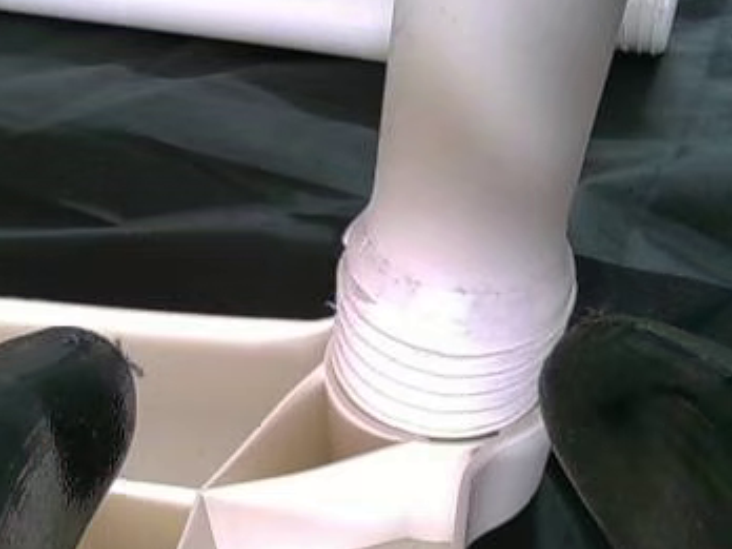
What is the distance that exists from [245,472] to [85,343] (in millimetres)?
93

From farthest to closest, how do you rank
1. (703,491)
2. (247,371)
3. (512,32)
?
(247,371) → (512,32) → (703,491)

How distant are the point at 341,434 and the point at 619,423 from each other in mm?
105

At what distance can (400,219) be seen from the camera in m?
0.17

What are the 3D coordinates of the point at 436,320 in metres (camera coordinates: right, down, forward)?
(0.013, 0.009, 0.168)

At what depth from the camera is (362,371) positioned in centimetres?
17.9

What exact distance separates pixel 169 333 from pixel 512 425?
0.302 feet

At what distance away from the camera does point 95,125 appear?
1.105 ft

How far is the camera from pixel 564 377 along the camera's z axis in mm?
101

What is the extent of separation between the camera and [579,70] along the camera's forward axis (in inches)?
5.69

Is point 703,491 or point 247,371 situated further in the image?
point 247,371

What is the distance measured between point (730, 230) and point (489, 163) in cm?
15.2

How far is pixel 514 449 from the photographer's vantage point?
0.580 feet

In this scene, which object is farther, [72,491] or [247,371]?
[247,371]

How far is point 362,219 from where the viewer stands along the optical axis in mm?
178

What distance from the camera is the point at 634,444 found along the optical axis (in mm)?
86

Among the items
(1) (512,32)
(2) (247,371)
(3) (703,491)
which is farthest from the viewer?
(2) (247,371)

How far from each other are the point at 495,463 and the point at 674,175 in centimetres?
16.1

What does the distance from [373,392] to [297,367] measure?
4.1 cm

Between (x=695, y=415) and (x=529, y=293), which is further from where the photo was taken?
(x=529, y=293)

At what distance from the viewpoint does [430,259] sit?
0.17 meters

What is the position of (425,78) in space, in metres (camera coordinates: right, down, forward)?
(0.010, -0.033, 0.147)

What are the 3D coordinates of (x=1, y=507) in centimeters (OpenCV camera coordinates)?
(-2.8, 1.8, 6.1)
